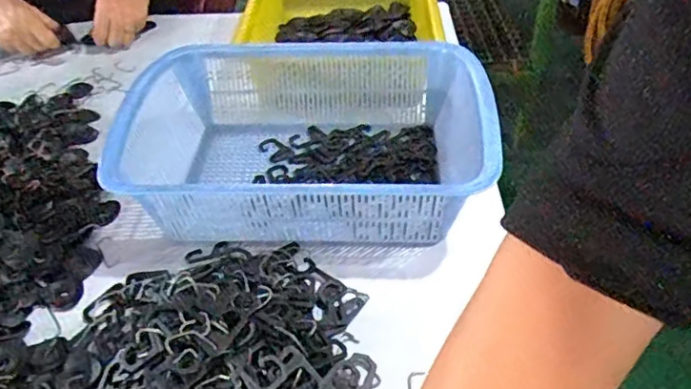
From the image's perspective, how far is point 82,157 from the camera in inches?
26.26

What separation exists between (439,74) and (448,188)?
238 millimetres

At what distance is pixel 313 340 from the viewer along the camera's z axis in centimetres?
47.5

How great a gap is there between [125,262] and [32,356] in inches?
4.58

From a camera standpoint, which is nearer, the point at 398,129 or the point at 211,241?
the point at 211,241

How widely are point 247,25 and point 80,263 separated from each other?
20.97 inches

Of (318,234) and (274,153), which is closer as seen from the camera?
(318,234)

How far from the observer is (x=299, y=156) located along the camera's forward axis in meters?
0.69

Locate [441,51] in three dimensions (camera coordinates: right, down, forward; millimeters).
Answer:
(110, -164, 680)

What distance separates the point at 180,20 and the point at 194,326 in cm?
67.4

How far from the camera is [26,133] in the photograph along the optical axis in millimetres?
675

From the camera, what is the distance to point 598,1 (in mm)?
1352

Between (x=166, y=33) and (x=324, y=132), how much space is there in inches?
15.13

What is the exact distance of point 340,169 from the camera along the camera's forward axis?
66.0 cm

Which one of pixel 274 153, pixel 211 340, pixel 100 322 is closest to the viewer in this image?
pixel 211 340

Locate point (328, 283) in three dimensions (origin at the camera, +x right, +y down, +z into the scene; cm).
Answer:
(-1.6, 8.1, 54.0)

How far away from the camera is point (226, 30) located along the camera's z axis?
958mm

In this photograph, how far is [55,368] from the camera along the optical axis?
476 millimetres

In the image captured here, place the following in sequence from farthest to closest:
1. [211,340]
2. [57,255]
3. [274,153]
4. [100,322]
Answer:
[274,153] > [57,255] > [100,322] > [211,340]

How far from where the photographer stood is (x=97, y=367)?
0.48 metres

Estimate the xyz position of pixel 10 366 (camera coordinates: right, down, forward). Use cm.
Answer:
(-26.5, 13.6, 46.7)

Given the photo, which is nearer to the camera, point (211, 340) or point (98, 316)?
point (211, 340)

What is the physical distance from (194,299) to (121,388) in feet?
0.27
